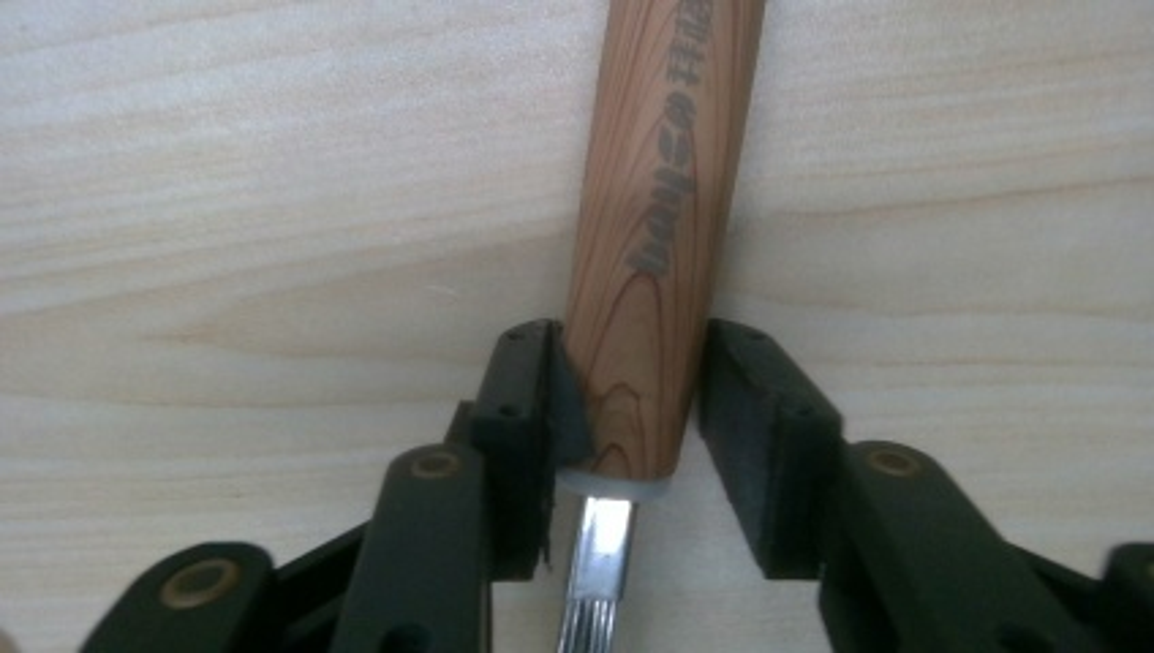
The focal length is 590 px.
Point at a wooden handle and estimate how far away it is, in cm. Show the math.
Position in the image: (679, 55)
Edges: (581, 222), (718, 244)
Size in the image = sqrt((718 - 581)**2 + (244 - 222)**2) = 139 px
Physical size ~ 2.1 cm
Distance = focal length * physical size / size in the image = 590 * 2.1 / 139 = 8.9 cm
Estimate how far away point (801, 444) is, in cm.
7.2
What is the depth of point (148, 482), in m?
0.15
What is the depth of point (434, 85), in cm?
12.5
